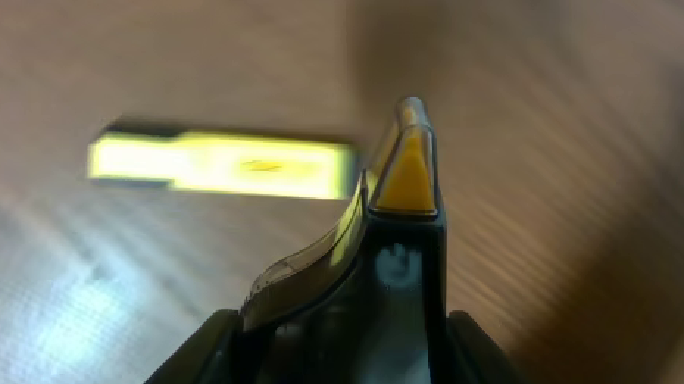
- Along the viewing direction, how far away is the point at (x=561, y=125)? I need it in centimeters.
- approx. 25.3 centimeters
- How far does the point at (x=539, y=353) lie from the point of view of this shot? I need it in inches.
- approx. 10.6 inches
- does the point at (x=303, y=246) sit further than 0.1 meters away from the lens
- yes
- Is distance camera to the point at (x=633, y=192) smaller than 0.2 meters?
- no
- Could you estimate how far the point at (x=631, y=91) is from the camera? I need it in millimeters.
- approx. 257 millimeters
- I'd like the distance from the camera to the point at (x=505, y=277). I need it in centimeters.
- approx. 25.9 centimeters
